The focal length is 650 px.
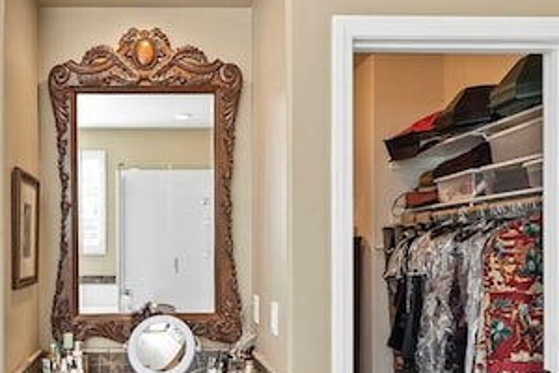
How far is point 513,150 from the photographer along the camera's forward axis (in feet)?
10.5

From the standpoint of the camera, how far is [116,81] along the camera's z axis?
8.73 ft

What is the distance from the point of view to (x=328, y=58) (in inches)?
82.7

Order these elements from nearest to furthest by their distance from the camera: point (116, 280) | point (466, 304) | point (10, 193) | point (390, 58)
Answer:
1. point (10, 193)
2. point (116, 280)
3. point (466, 304)
4. point (390, 58)

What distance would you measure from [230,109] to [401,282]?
164cm

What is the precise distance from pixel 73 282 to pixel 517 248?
1867 millimetres

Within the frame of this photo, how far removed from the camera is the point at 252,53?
2787 millimetres

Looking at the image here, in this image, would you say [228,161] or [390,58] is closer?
[228,161]

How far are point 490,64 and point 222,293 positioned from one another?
236cm

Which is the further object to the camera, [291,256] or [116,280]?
[116,280]

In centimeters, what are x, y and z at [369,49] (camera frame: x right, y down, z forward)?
(27, -43, 219)

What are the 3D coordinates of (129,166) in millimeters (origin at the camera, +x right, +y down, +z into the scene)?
(-632, -83, 2681)

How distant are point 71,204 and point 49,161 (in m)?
0.21

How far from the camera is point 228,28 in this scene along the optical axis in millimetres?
2787

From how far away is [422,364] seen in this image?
11.4 ft

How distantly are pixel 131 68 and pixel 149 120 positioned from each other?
0.73ft

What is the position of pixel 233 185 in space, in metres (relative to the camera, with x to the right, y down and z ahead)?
(-0.20, 0.00, 2.77)

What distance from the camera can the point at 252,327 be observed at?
2.68 metres

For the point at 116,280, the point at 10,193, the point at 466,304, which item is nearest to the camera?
the point at 10,193

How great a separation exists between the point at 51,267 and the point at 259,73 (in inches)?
45.7

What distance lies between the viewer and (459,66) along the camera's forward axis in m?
4.41

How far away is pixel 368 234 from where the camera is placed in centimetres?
434

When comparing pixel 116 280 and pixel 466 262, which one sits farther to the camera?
pixel 466 262
